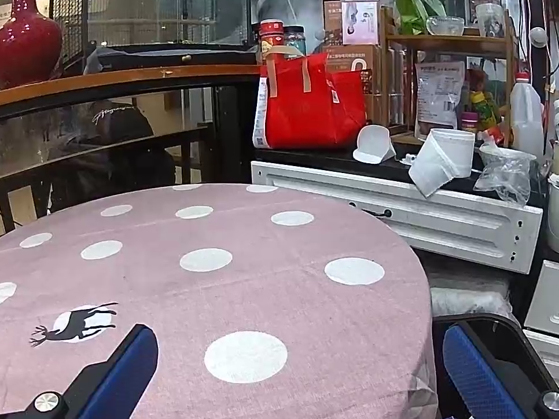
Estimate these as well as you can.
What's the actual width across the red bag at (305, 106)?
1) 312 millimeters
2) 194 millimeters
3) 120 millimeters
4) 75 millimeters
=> 1) 312 millimeters
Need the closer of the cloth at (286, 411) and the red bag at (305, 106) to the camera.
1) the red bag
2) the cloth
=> 2) the cloth
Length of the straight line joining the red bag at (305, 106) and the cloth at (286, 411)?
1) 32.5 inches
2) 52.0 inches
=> 1) 32.5 inches
